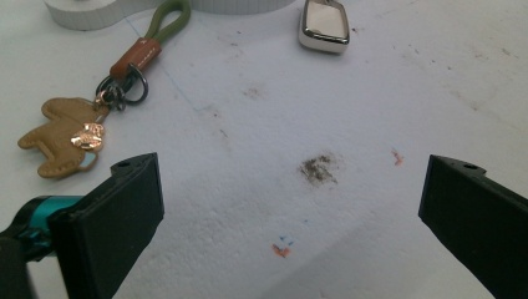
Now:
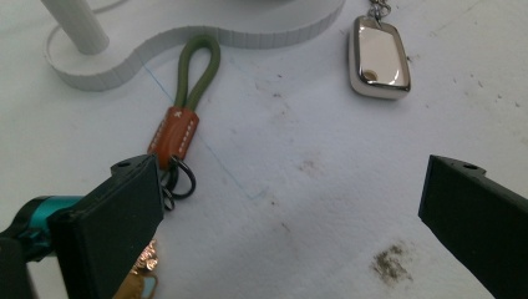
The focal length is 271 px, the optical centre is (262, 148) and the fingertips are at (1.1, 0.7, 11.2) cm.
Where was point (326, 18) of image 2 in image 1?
out of view
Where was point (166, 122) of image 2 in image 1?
[132, 47]
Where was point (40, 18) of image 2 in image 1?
out of view
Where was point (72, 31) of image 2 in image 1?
out of view
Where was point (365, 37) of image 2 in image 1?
[314, 8]
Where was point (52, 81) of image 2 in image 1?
[46, 21]
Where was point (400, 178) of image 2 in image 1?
[336, 109]
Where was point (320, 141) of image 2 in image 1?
[266, 77]
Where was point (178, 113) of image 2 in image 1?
[144, 41]
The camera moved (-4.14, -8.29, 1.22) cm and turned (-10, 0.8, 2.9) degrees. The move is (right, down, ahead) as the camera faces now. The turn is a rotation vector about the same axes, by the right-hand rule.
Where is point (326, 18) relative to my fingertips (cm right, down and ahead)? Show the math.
Match in image 1: out of view, so can't triangulate
Depth by eye ≈ 20.8 cm
Right of the camera ≈ 5.0 cm
Down from the camera ≈ -10.1 cm
Offset = (right, down, depth) − fingertips = (5.0, -10.1, 20.8) − (1.1, 0.7, 11.2) = (3.9, -10.8, 9.6) cm
Would the fingertips close on that exact spot? no
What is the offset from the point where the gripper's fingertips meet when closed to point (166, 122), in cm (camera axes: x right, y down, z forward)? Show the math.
Match in image 1: (132, 47)
Lens distortion: small
Without the rotation = (132, 47) rotated by (10, -0.8, -2.9) degrees = (109, -4)
Shift in y = -4 − 122 = -126 px
Pixels from centre = -4 − 148 = -152 px
Depth = (focal length × move down − pixels from centre × move ahead) / shift = (271 × (-8.29) − (-152) × 1.22) / (-126) = (-2246.59 − (-185.44)) / (-126) = -2061.15 / (-126) = 16.4 cm
Right of the camera = (x − centre x) × depth / focal length = (166 − 262) × 16.4 / 271 = -5.8 cm
Down from the camera = (y − centre y) × depth / focal length = (122 − 148) × 16.4 / 271 = -1.6 cm
Offset = (right, down, depth) − fingertips = (-5.8, -1.6, 16.4) − (1.1, 0.7, 11.2) = (-6.9, -2.3, 5.2) cm
Would the fingertips close on that exact spot? no
